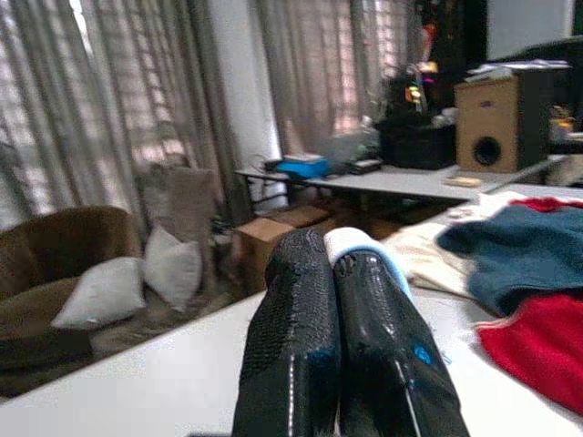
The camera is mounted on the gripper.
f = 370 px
Say the depth of the surface at <470, 198>. Answer in cm. Tell me briefly.
Close to 109.7cm.

Which object, the surface at <420, 328> or the surface at <450, 248>, has more distance to the camera? Tell me briefly.
The surface at <450, 248> is the more distant one.

The surface at <377, 290> is how far from the camera in cm? Tell me briefly.
Approximately 6.9cm.

the depth at the surface at <327, 311> in cm? Tell me briefly.
Roughly 6.4cm.

What is the distance between the camera and the surface at <514, 344> in cm? Tell me briefly.
Roughly 45.8cm.

Let me know the depth of the surface at <552, 346>. Answer in cm. Tell me briefly.
Around 43.4cm.

